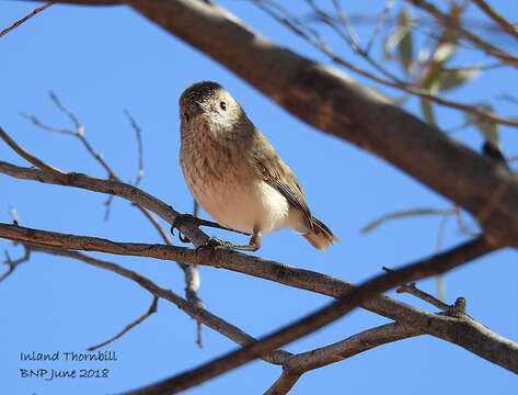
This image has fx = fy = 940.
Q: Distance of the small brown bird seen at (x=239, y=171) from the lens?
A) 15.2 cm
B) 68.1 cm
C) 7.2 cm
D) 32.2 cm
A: D
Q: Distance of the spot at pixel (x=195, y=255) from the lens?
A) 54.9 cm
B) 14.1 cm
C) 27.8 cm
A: C
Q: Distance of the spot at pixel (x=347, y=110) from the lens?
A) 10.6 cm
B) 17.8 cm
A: B
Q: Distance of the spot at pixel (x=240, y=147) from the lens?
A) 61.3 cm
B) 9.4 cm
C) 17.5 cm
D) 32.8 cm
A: D
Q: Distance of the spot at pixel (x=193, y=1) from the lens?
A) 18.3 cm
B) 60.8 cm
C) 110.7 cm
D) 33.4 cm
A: A
